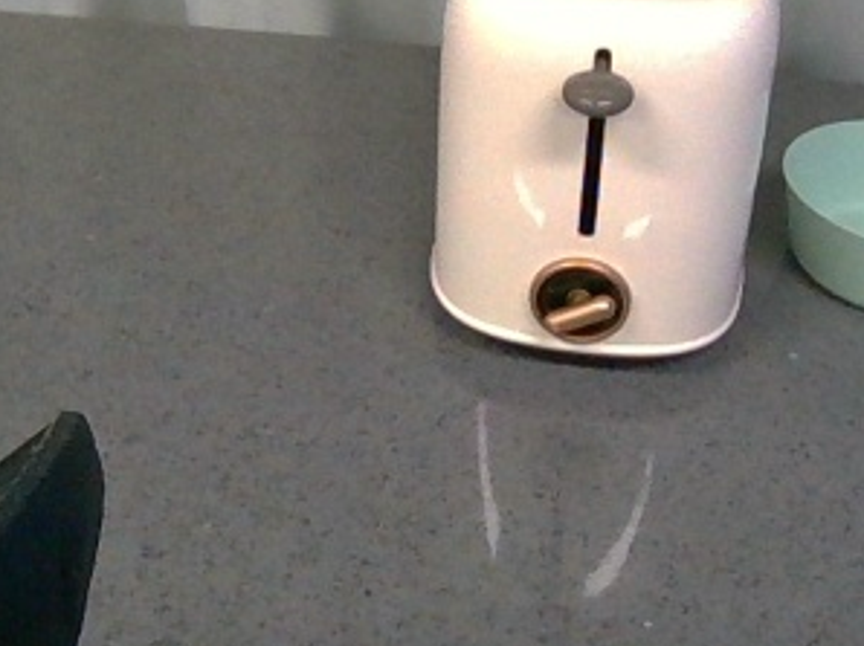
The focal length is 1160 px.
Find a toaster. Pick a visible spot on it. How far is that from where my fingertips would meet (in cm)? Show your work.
Where the fingertips would meet: pixel (549, 462), depth ≈ 10.2 cm
Toaster: pixel (607, 79), depth ≈ 39.1 cm
Ahead = object depth − fingertip depth = 39.1 − 10.2 = 28.9 cm
Right of the fingertips ≈ 4.5 cm
Down from the fingertips ≈ -6.8 cm
Straight-line distance = √(ahead² + right² + down²) = √(28.9² + 4.5² + (-6.8)²) = 30.0 cm
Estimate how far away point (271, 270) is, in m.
0.55
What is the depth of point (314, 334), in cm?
50.3
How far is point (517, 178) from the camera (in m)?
0.44
